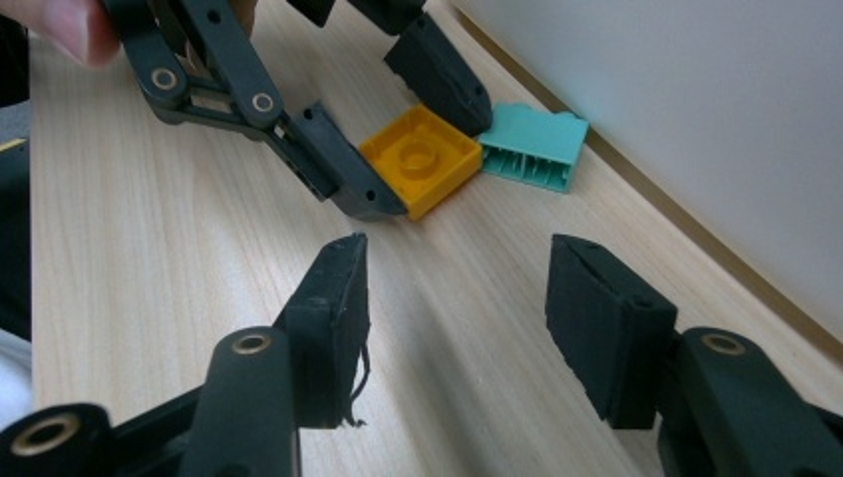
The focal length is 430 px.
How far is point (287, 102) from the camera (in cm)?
18.6
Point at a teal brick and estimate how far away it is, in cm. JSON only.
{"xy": [531, 146], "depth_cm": 13.6}
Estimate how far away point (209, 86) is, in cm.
11.2
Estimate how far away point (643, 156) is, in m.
0.128
